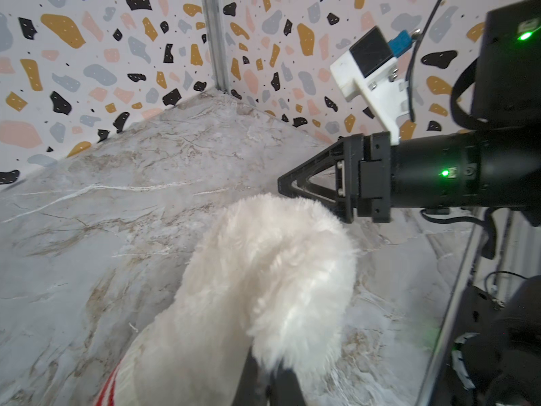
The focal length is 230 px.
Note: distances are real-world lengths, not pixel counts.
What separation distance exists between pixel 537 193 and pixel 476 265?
0.857ft

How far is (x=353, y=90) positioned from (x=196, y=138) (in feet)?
1.37

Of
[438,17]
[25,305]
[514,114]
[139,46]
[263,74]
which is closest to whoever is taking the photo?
[514,114]

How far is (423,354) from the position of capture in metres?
0.28

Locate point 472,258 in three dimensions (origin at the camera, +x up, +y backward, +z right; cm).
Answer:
(-8.3, -36.2, 32.0)

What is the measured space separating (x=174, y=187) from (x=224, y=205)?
109mm

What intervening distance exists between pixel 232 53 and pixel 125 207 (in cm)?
50.8

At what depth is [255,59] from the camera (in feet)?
2.08

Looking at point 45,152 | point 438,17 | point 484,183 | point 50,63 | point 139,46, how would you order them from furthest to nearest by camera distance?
1. point 139,46
2. point 45,152
3. point 50,63
4. point 438,17
5. point 484,183

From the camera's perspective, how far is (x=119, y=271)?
0.34 metres

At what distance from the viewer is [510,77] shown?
0.460ft

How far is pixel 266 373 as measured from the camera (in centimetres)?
6.7

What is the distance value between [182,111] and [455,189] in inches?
24.27

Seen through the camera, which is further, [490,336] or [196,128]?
[196,128]

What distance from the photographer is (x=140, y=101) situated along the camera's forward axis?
23.22 inches

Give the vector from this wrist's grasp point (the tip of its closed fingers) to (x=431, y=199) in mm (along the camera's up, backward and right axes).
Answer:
(57, -91, 129)

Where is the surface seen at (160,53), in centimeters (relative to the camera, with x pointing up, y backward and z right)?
(34.5, -58.0, -27.5)

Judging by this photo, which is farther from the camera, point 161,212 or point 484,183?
point 161,212

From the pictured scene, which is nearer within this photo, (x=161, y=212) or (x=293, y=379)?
(x=293, y=379)

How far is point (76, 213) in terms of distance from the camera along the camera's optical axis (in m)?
0.40

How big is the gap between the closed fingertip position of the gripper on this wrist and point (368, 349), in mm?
255

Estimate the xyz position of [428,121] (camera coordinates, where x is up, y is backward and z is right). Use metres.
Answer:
(0.148, -0.462, 0.312)

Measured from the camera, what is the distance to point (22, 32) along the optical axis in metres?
0.40

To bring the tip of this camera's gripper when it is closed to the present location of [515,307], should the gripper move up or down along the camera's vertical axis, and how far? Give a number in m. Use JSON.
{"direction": "down", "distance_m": 0.030}

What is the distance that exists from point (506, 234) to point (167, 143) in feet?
2.22

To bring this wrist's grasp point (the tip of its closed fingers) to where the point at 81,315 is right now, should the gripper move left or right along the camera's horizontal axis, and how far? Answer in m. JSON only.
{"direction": "left", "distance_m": 0.252}

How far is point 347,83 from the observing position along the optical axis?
0.675 ft
